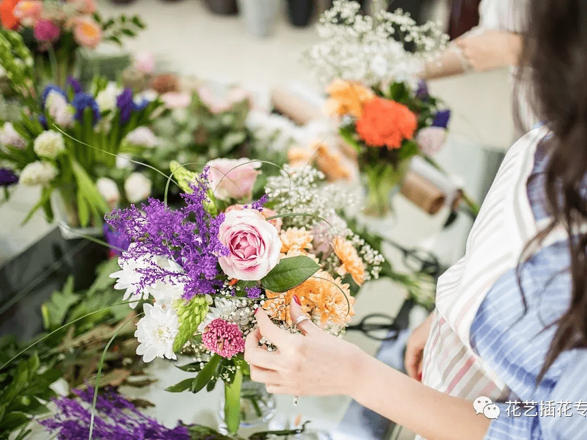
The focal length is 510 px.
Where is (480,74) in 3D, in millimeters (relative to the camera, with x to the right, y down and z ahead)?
(1325, -1028, 3565)

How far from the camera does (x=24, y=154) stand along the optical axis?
1121 mm

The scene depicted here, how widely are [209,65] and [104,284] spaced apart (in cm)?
276

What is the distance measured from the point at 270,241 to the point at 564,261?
32cm

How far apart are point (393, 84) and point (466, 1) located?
2.69 metres

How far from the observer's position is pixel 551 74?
439mm

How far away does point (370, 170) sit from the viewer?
1.27m

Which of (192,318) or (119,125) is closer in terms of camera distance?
(192,318)

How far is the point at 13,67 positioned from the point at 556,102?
3.86ft

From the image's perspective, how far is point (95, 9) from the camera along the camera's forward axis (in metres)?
1.52

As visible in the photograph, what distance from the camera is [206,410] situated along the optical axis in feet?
2.90

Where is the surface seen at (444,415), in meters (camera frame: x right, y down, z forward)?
(0.19, 0.24, 0.62)

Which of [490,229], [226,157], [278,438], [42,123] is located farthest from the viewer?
[226,157]

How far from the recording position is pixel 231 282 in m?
0.66

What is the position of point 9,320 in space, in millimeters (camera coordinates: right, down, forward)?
(-574, 203, 1060)

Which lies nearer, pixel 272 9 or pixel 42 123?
pixel 42 123

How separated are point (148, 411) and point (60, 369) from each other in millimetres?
177

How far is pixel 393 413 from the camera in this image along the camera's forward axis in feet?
2.05

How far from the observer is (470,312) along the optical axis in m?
0.60

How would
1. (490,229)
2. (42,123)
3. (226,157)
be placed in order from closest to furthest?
(490,229) → (42,123) → (226,157)

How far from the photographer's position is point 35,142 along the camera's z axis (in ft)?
3.52

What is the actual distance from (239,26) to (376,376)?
395cm

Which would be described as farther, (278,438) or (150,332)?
(278,438)
